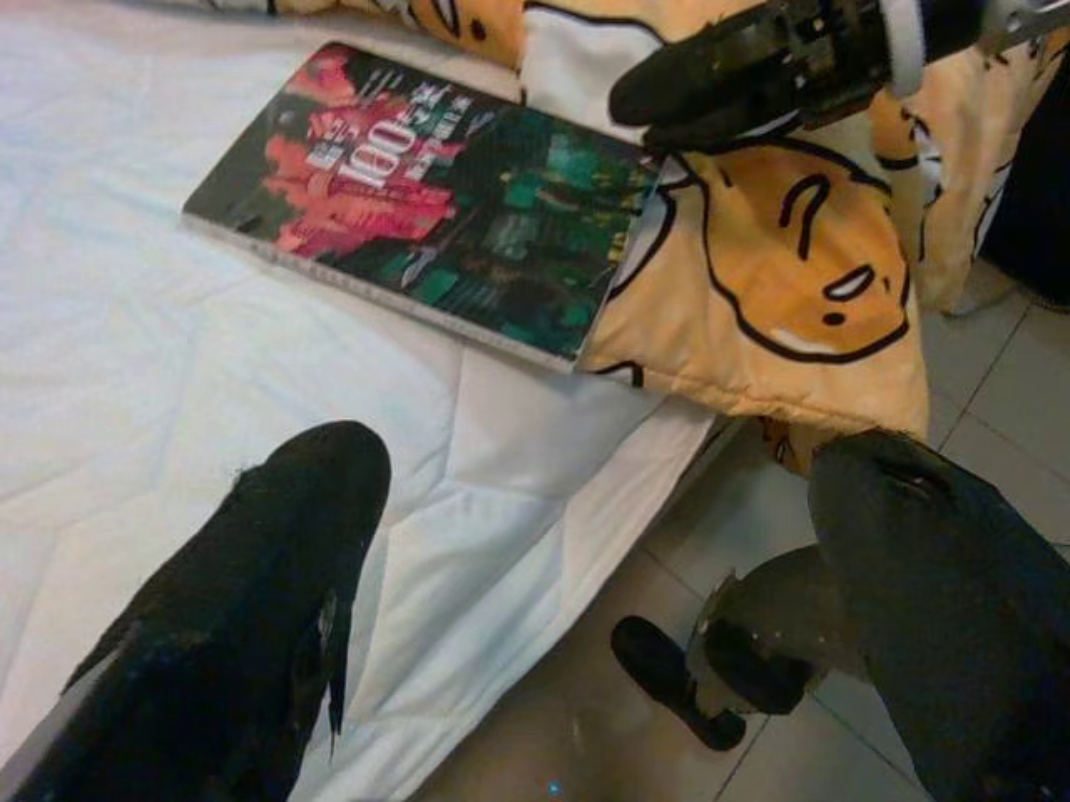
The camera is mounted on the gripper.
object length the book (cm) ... 19.7
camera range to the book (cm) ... 33.3
